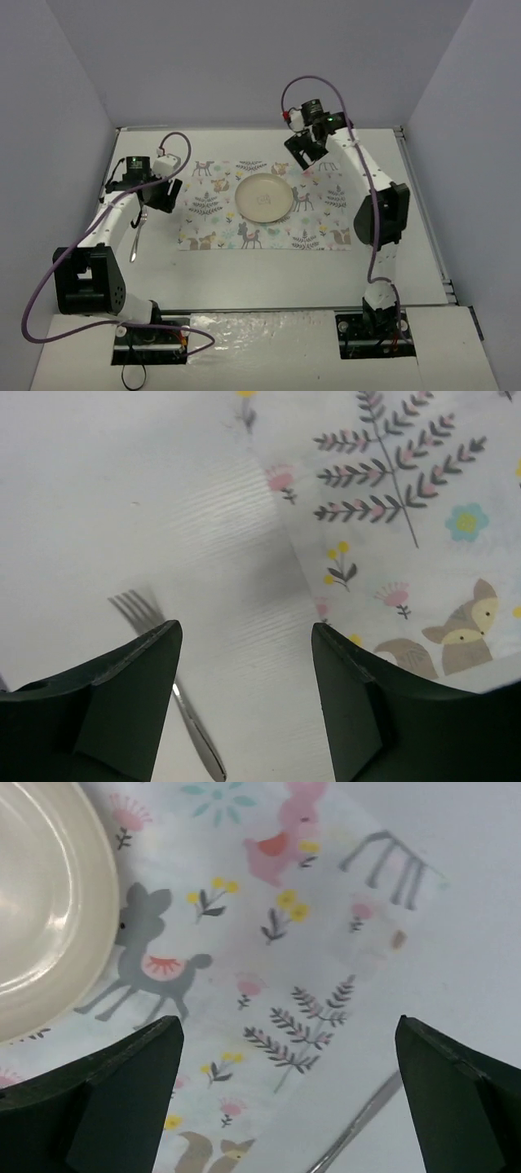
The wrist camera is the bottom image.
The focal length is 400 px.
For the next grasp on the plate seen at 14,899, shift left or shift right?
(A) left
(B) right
(A) left
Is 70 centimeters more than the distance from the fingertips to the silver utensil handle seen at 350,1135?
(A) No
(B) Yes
(B) Yes
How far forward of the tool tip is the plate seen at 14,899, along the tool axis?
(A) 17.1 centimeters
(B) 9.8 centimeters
(B) 9.8 centimeters
